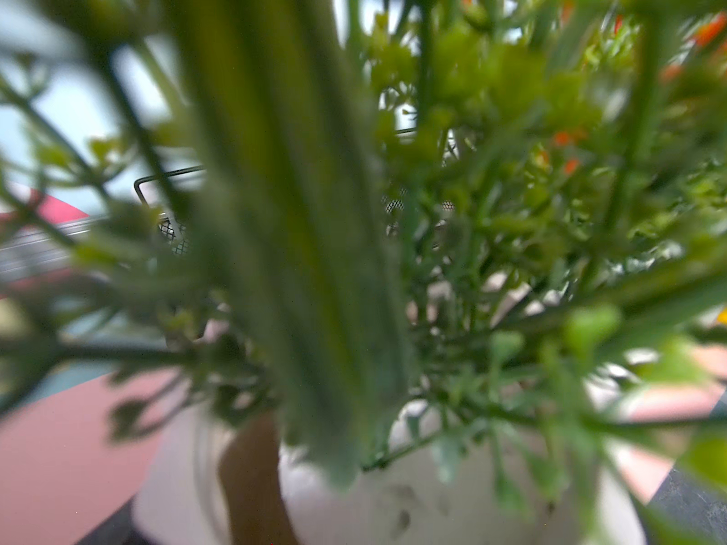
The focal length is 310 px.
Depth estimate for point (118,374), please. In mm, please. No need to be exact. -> approx. 55 mm
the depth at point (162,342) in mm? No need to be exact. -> approx. 63 mm
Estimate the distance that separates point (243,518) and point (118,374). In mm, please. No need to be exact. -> approx. 39 mm
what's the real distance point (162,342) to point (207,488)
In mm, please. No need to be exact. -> approx. 33 mm
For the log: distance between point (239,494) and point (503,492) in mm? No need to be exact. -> approx. 61 mm
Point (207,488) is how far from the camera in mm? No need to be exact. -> approx. 71 mm
